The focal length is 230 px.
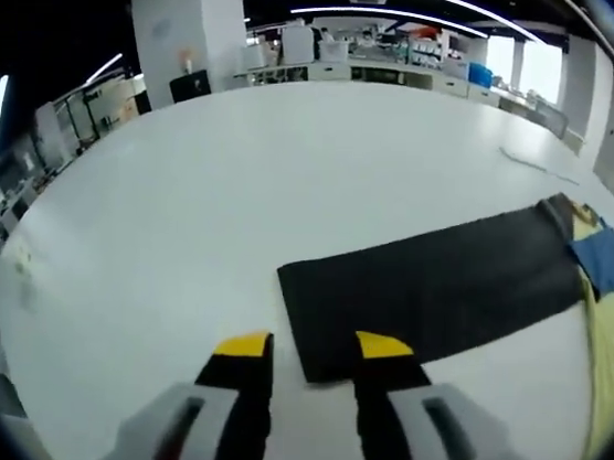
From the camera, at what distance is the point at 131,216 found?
248 mm

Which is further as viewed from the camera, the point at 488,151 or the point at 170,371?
the point at 488,151

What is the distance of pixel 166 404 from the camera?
0.047m

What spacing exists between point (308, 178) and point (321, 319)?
168 millimetres

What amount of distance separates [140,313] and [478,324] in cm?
25.9

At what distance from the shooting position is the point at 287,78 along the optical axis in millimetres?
2416

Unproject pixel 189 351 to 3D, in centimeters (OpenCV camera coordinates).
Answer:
(-8.0, 8.1, 12.7)

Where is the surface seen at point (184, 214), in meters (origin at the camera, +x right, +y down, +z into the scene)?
(-0.136, -0.018, 0.235)

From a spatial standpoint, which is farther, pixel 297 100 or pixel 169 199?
pixel 297 100

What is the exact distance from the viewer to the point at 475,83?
1693 millimetres

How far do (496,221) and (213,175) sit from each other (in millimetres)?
348

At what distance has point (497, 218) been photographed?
19.0 centimetres

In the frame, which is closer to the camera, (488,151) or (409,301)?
(409,301)

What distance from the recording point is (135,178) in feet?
1.108

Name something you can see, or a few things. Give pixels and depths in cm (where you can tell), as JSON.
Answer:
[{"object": "big white desk", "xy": [278, 188], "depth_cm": 25.3}, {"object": "thin flat strip", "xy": [527, 163]}]

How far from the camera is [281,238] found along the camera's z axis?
19.7cm

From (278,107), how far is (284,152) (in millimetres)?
281

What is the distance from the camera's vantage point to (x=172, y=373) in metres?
0.115
